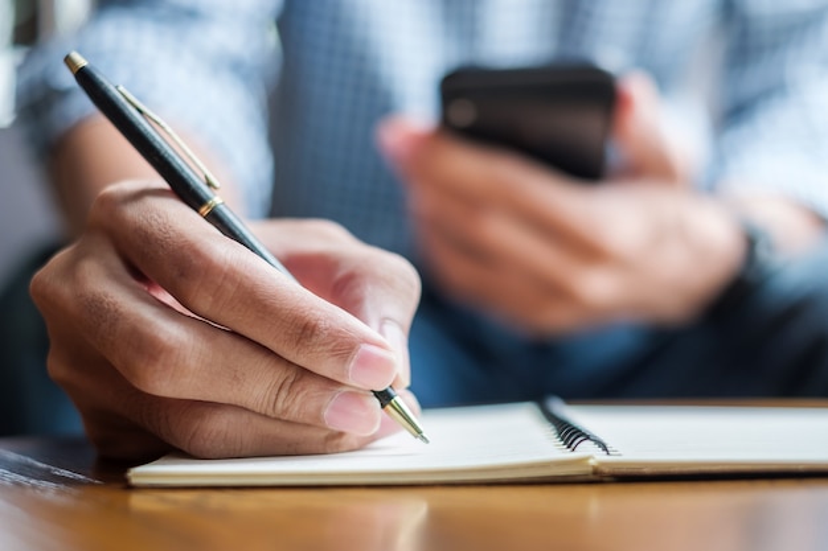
Operator: Along its longest axis, how long is the black pen seen at (193, 184)? No need to be exact.
Robot: about 13 cm
Operator: Along the viewing direction, how far away is the black pen seen at (193, 184)? No need to be exact.
Robot: about 34 cm
Operator: the black pen seen at (193, 184), width
No need to be exact.
Robot: about 1 cm
Operator: Which is further into the scene, the pen clip seen at (171, 135) or the black smartphone seen at (536, 112)?
Robot: the black smartphone
Operator: how long the pen clip seen at (171, 135) in real life
No need to be exact.
Robot: about 4 cm
